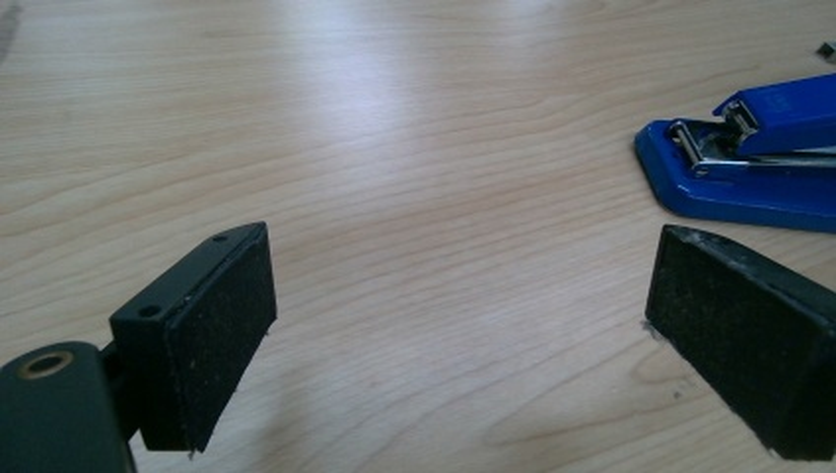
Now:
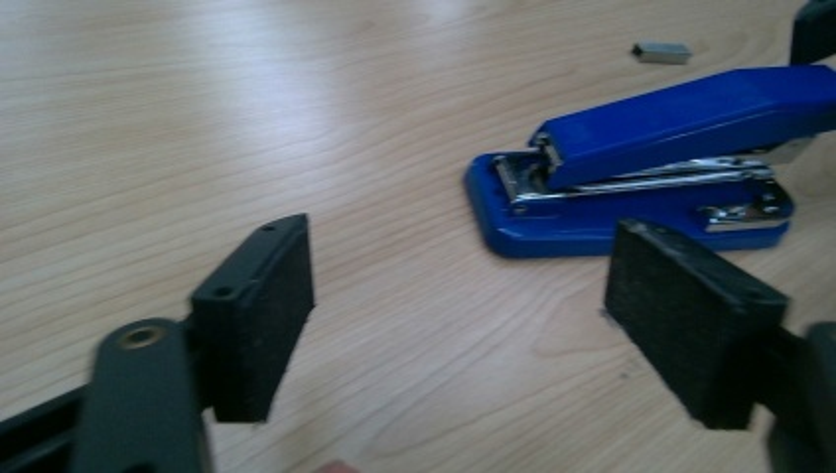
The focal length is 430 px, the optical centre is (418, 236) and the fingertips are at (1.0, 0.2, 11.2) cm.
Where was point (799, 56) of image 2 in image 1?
out of view
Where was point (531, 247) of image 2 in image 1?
[713, 208]
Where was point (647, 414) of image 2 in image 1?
out of view
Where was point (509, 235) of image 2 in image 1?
[690, 194]
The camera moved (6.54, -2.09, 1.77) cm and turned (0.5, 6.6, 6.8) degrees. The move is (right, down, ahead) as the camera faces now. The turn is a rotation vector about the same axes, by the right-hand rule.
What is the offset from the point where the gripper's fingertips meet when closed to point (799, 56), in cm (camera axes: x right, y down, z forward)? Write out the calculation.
In image 1: out of view, so can't triangulate
Depth ~ 17.1 cm
Right of the camera ~ 15.3 cm
Down from the camera ~ -7.3 cm
From the fingertips = (right, down, depth) - fingertips = (15.3, -7.3, 17.1) - (1.0, 0.2, 11.2) = (14.3, -7.5, 5.9) cm
Between the fingers? no
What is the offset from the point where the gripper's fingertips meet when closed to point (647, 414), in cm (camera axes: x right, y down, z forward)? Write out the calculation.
In image 1: out of view, so can't triangulate
Depth ~ 12.7 cm
Right of the camera = (x - centre x) * depth / focal length = (647 - 418) * 12.7 / 430 = 6.8 cm
Down from the camera = (y - centre y) * depth / focal length = (414 - 236) * 12.7 / 430 = 5.3 cm
From the fingertips = (right, down, depth) - fingertips = (6.8, 5.3, 12.7) - (1.0, 0.2, 11.2) = (5.8, 5.1, 1.5) cm
Between the fingers? no
